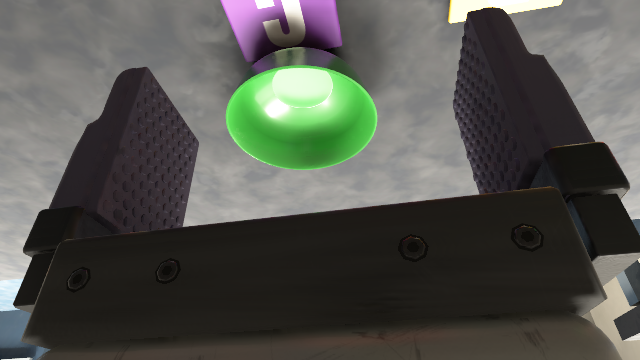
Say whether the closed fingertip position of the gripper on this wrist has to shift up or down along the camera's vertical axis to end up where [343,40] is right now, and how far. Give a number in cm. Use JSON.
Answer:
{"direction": "up", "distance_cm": 10.7}

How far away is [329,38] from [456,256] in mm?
344

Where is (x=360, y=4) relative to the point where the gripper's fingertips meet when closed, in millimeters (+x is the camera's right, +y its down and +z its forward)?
(40, -129, 221)

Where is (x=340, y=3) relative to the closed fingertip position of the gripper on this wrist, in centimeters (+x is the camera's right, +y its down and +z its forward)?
(2.2, -12.9, 22.0)

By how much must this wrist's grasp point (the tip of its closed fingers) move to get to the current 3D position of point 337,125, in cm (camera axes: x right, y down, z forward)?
(2.3, -3.2, 31.8)

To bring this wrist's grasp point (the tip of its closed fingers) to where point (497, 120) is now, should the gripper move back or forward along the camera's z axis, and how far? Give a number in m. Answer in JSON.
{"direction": "back", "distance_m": 0.035}

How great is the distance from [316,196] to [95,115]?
0.32m

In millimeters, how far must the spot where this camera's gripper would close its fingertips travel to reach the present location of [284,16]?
254

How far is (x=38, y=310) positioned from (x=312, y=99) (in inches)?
15.17

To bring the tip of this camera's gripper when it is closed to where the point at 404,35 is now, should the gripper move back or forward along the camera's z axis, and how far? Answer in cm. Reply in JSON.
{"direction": "forward", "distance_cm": 24.9}

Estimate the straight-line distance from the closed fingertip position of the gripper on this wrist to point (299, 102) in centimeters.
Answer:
31.6

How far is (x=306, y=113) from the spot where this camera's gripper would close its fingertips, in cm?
32.4

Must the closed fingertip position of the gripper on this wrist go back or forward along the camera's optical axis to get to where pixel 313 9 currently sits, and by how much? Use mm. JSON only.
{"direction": "forward", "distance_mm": 218}

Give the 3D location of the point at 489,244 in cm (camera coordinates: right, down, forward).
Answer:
(2.7, 1.0, 6.1)

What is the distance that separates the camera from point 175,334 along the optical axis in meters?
0.06

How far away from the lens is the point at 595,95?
0.45 meters

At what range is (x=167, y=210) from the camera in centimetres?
11.9

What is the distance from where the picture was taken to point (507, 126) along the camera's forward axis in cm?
8.6

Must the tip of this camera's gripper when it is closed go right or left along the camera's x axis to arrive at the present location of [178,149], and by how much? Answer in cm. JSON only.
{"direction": "left", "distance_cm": 4.5}

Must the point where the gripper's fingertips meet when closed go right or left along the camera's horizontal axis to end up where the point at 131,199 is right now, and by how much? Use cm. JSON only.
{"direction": "left", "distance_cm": 4.7}
